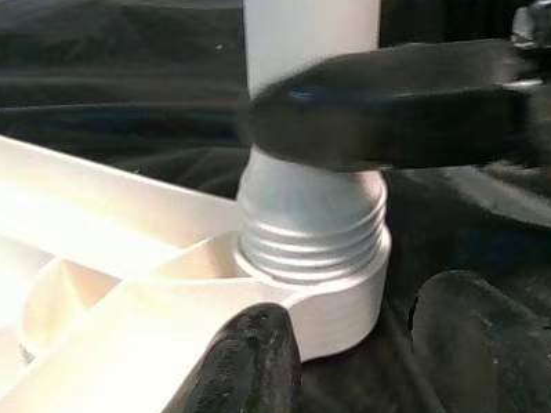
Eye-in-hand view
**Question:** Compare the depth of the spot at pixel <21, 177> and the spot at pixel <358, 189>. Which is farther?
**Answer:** The spot at pixel <21, 177>.

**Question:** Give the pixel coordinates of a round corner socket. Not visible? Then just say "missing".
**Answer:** <332, 301>

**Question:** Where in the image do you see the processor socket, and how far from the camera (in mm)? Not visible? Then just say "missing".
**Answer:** missing

